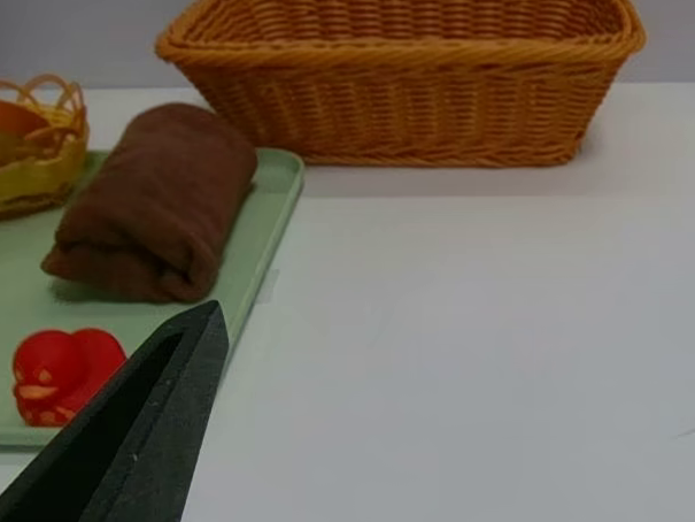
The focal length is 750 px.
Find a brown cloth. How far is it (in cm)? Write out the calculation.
Location: (149, 215)
Opposite edges: (93, 179), (230, 230)
Apparent span = sqrt((230 - 93)**2 + (230 - 179)**2) = 146 px
Physical span ~ 6.8 cm
Distance from the camera = focal length * physical span / apparent span = 750 * 6.8 / 146 = 34.9 cm
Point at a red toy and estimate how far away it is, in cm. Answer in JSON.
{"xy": [63, 367], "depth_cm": 28.5}
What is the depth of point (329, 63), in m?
0.42
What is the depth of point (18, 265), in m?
0.40
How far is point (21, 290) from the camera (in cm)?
38.2
